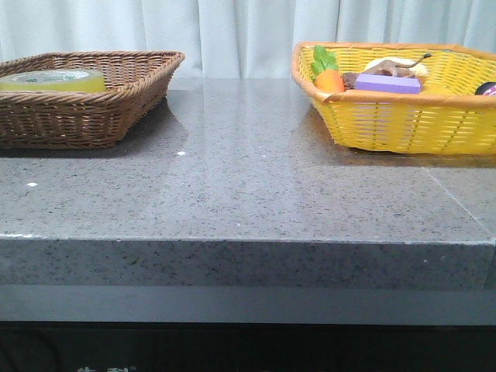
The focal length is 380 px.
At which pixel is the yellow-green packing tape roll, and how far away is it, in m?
(36, 80), 0.469 m
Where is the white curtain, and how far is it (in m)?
(217, 39), 0.799 m
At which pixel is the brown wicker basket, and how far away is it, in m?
(134, 80), 0.657 m
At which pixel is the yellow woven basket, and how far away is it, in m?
(447, 116), 0.339 m
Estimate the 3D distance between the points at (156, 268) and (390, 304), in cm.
18.0
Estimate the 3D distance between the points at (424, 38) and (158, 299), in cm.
78.2
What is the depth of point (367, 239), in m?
0.252
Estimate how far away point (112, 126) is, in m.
0.389
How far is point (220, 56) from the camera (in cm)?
81.5
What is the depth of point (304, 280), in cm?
26.2
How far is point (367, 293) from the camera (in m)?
0.291
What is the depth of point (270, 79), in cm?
84.3
